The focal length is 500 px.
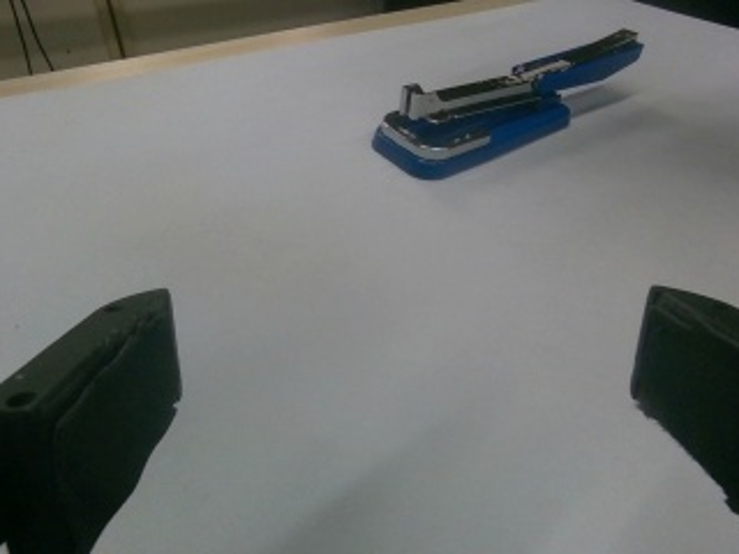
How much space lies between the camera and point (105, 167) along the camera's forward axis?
0.897 feet

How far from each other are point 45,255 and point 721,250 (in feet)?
1.044

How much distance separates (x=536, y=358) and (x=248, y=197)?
0.527ft

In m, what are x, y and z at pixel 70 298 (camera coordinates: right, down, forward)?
(-0.123, 0.009, 0.200)

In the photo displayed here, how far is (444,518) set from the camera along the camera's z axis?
14.6 cm

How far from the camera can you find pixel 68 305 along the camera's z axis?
0.197 metres

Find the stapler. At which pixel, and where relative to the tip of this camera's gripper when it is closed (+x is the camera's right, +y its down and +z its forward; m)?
[488,118], offset (0.064, -0.101, 0.188)

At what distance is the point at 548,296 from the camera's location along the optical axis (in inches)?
8.54

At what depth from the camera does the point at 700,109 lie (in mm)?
371

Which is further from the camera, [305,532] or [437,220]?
[437,220]

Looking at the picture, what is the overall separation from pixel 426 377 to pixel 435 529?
2.08 inches

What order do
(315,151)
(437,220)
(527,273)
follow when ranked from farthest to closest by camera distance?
(315,151) → (437,220) → (527,273)

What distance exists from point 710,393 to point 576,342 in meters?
0.127

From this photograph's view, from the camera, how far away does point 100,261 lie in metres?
0.217

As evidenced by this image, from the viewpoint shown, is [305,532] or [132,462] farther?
[305,532]

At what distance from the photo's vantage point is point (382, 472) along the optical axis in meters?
0.155

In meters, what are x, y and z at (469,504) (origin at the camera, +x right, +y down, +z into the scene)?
(0.030, 0.068, 0.150)

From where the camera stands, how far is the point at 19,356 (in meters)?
0.177
